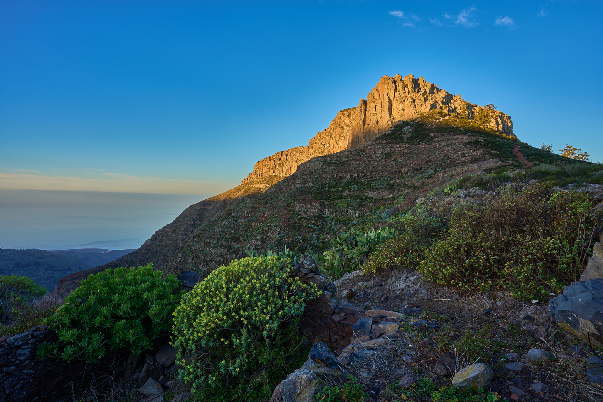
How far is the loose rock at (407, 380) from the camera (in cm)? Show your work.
Edge pixels: (411, 376), (401, 387)
True span ~ 14.3 cm
Span in pixels = sqrt((411 - 401)**2 + (387 - 376)**2) = 15 px
Focal length ~ 250 px
Depth = focal length * true span / span in pixels = 250 * 14.3 / 15 = 238.3 cm
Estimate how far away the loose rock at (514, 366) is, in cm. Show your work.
Edge pixels: (505, 364), (524, 367)
True span ~ 19.0 cm
Span in pixels = sqrt((524 - 505)**2 + (367 - 364)**2) = 19 px
Depth = focal length * true span / span in pixels = 250 * 19.0 / 19 = 250.0 cm
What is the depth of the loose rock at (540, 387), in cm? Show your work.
Edge pixels: (530, 387), (549, 387)
True span ~ 16.5 cm
Span in pixels = 549 - 530 = 19 px
Depth = focal length * true span / span in pixels = 250 * 16.5 / 19 = 217.1 cm
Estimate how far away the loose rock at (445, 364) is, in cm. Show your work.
Edge pixels: (444, 353), (444, 376)
True span ~ 22.2 cm
Span in pixels = 376 - 353 = 23 px
Depth = focal length * true span / span in pixels = 250 * 22.2 / 23 = 241.3 cm
